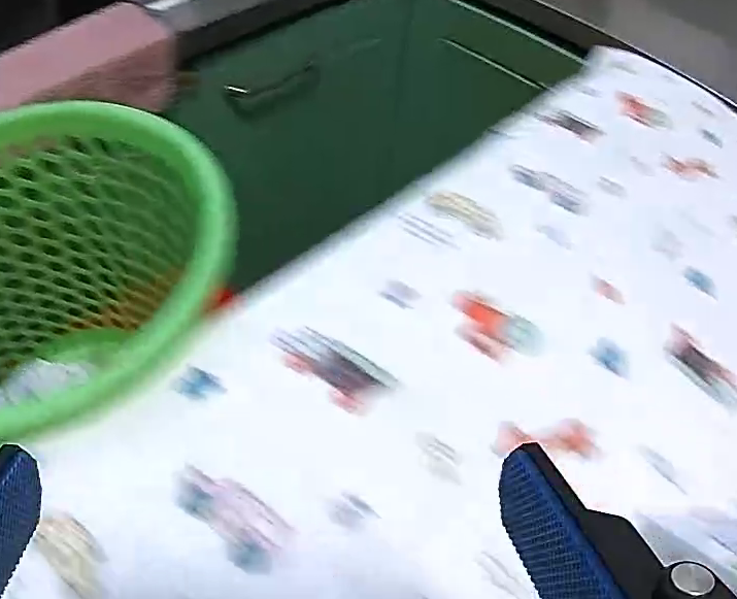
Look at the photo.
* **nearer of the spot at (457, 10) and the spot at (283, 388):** spot at (283, 388)
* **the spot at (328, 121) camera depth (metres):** 0.800
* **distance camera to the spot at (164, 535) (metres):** 0.240
